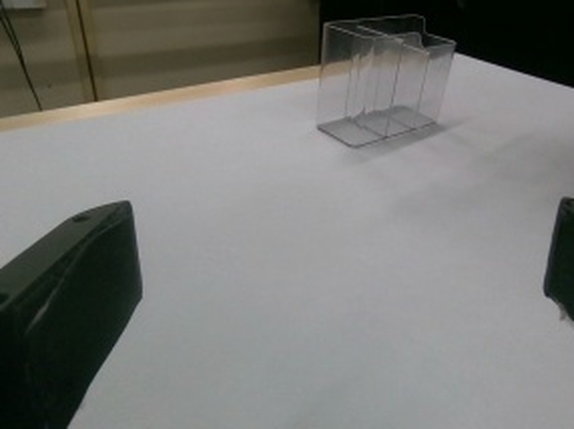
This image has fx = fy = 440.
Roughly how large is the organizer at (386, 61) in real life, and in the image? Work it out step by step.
Physical size ≈ 12.0 cm
Edges: (386, 19), (386, 137)
Size in pixels = 137 − 19 = 118 px
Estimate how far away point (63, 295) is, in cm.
6.3
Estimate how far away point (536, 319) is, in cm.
23.6
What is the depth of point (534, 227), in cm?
31.1
